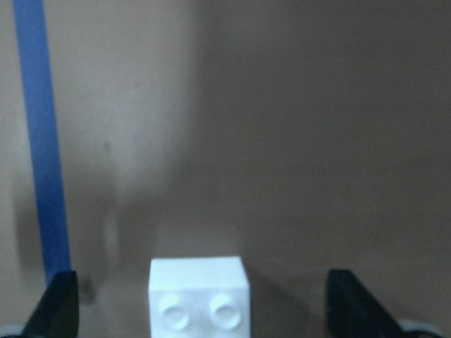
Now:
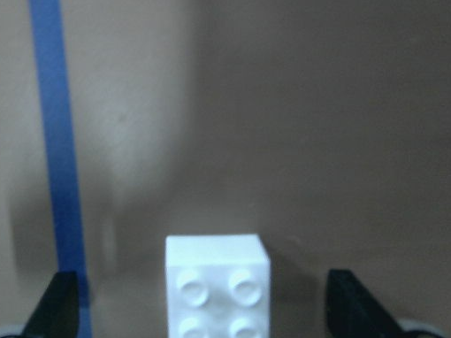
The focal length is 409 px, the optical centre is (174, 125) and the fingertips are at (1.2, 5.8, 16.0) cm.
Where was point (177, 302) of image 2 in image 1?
[160, 325]
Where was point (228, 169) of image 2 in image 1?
[210, 193]
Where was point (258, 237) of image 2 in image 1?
[240, 260]
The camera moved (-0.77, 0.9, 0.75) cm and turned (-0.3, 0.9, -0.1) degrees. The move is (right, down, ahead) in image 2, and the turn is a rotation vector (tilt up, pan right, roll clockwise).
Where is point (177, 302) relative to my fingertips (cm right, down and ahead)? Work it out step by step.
In image 1: (160, 325)
Lens distortion: small
With the camera's turn undone = (160, 325) rotated by (0.3, -0.9, 0.1) degrees = (153, 322)
Disparity in x = 153 - 177 = -24 px
Pixels from centre = 153 - 174 = -21 px
Depth = (focal length * move right - pixels from centre * move ahead) / disparity = (409 * (-0.77) - (-21) * 0.75) / (-24) = (-314.93 - (-15.75)) / (-24) = -299.18 / (-24) = 12.5 cm
Right of the camera = (x - centre x) * depth / focal length = (177 - 174) * 12.5 / 409 = 0.1 cm
Down from the camera = (y - centre y) * depth / focal length = (302 - 125) * 12.5 / 409 = 5.4 cm
Offset = (right, down, depth) - fingertips = (0.1, 5.4, 12.5) - (1.2, 5.8, 16.0) = (-1.1, -0.4, -3.5) cm
Would closing now pinch that exact spot? maybe
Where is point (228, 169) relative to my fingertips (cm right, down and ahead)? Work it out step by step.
In image 1: (210, 193)
Lens distortion: small
With the camera's turn undone = (210, 193) rotated by (0.3, -0.9, 0.1) degrees = (203, 191)
Disparity in x = 203 - 228 = -25 px
Pixels from centre = 203 - 174 = 29 px
Depth = (focal length * move right - pixels from centre * move ahead) / disparity = (409 * (-0.77) - 29 * 0.75) / (-25) = (-314.93 - 21.75) / (-25) = -336.68 / (-25) = 13.5 cm
Right of the camera = (x - centre x) * depth / focal length = (228 - 174) * 13.5 / 409 = 1.8 cm
Down from the camera = (y - centre y) * depth / focal length = (169 - 125) * 13.5 / 409 = 1.5 cm
Offset = (right, down, depth) - fingertips = (1.8, 1.5, 13.5) - (1.2, 5.8, 16.0) = (0.6, -4.3, -2.5) cm
Would closing now pinch that exact spot? no
